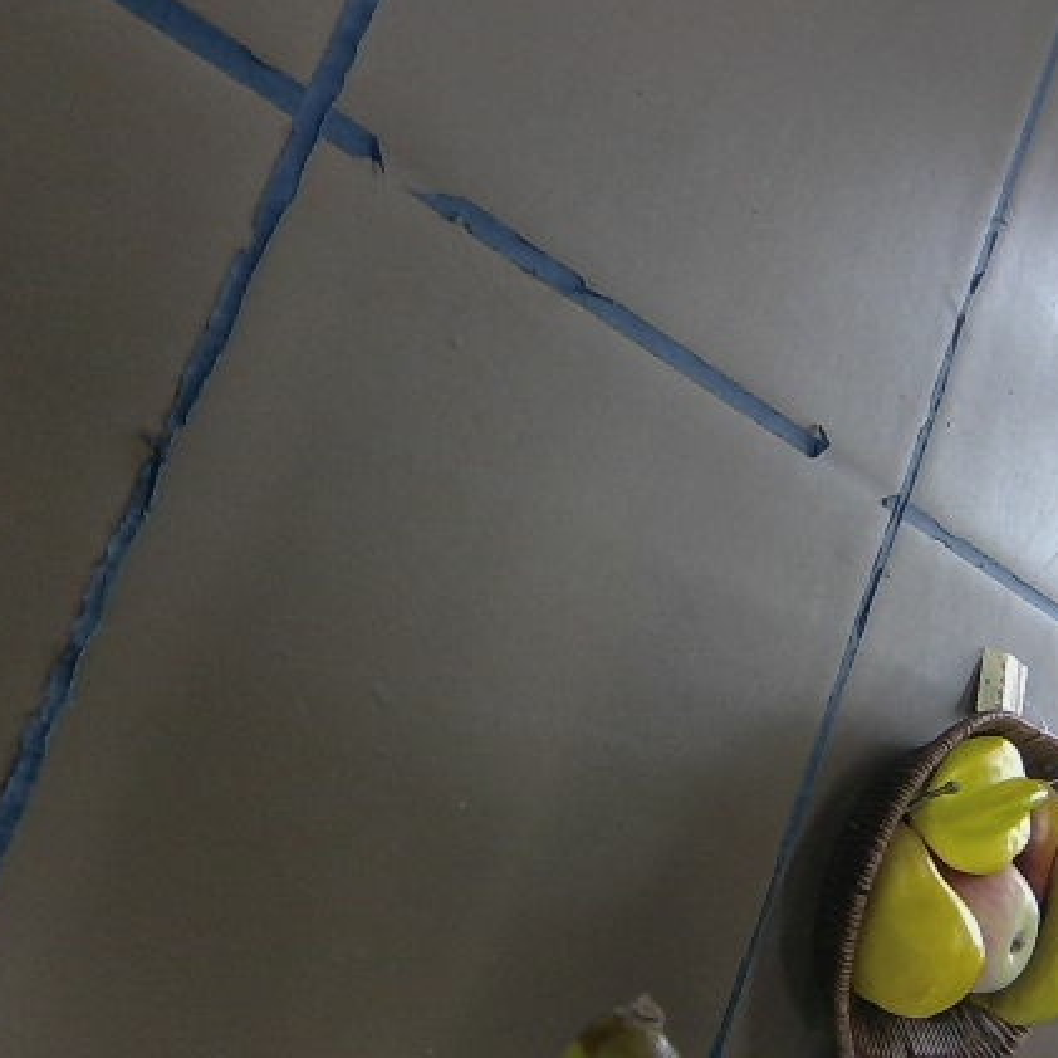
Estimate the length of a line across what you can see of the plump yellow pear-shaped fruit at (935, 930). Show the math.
True size ≈ 6.5 cm
Edges: (866, 910), (983, 945)
Size in pixels = √((983 − 866)² + (945 − 910)²) = 122 px
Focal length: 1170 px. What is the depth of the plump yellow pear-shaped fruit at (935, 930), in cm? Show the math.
Distance from the camera = focal length × true size / size in pixels = 1170 × 6.5 / 122 = 62.3 cm
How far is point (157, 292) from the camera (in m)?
0.326
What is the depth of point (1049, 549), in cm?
79.0
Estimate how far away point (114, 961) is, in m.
0.348
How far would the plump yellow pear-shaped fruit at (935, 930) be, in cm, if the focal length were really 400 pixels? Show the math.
Distance from the camera = focal length × true size / size in pixels = 400 × 6.5 / 122 = 21.3 cm
